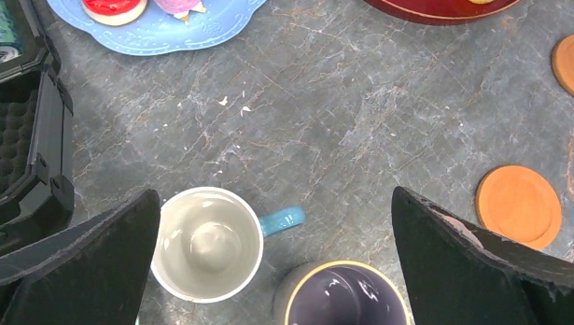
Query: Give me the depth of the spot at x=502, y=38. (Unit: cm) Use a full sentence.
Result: In this image, the depth of the spot at x=502, y=38 is roughly 47.7 cm.
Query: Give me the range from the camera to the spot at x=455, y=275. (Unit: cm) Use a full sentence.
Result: The spot at x=455, y=275 sits 9.8 cm from the camera.
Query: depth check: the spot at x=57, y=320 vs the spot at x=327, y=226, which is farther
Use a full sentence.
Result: Comparing the spot at x=327, y=226 and the spot at x=57, y=320, the more distant object is the spot at x=327, y=226.
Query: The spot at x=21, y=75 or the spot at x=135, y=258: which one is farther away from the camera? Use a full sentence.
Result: As for the spot at x=21, y=75 and the spot at x=135, y=258, the farther away is the spot at x=21, y=75.
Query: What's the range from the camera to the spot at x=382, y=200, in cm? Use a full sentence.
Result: From the viewpoint of this photo, the spot at x=382, y=200 is 41.5 cm away.
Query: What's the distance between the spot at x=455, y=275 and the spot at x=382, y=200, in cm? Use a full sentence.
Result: Taking depth into account, the spot at x=455, y=275 and the spot at x=382, y=200 are 32.2 cm apart.
